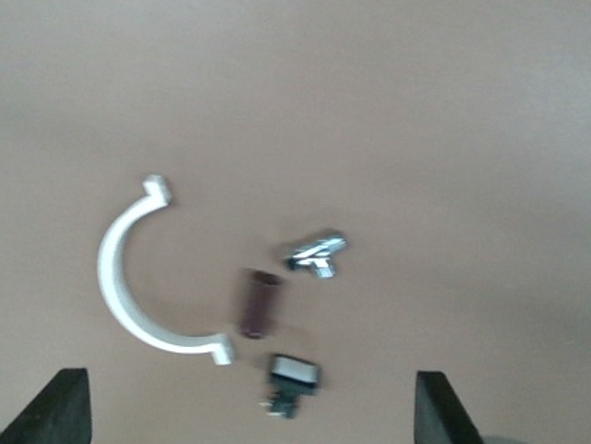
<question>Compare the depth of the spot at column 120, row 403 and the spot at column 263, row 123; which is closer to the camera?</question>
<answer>the spot at column 263, row 123</answer>
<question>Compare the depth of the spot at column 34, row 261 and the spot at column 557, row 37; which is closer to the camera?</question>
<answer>the spot at column 557, row 37</answer>
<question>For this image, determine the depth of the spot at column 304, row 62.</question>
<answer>19.6 inches</answer>
